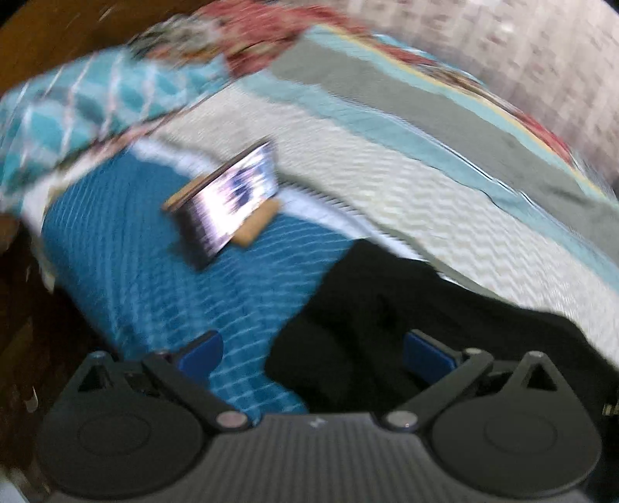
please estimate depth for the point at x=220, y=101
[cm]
48.8 centimetres.
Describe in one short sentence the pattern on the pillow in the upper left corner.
The pillow has a light pattern on a turquoise background.
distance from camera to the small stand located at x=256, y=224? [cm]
29.6 centimetres.
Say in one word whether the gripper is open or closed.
Open
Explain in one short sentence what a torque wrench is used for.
A torque wrench is used to tighten nuts and bolts to a specific torque.
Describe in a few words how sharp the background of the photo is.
Blurry and out of focus.
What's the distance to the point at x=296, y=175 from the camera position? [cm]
36.1 centimetres.
